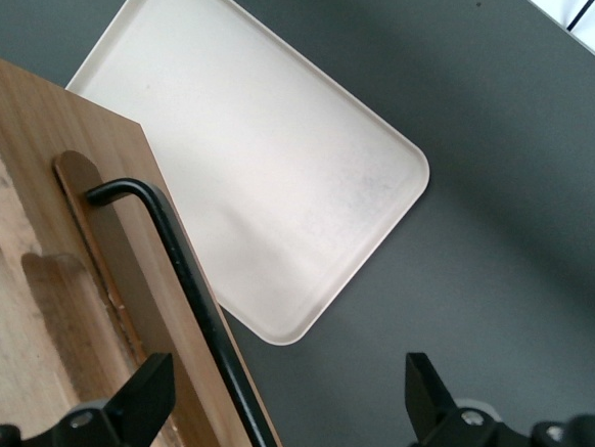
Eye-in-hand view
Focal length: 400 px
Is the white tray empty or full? empty
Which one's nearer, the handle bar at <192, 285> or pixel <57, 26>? handle bar at <192, 285>
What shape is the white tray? rectangle with rounded corners
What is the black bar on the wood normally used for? pulling or gripping as a handle
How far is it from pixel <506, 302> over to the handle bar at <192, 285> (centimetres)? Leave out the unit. 37.4
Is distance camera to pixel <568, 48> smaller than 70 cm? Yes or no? yes
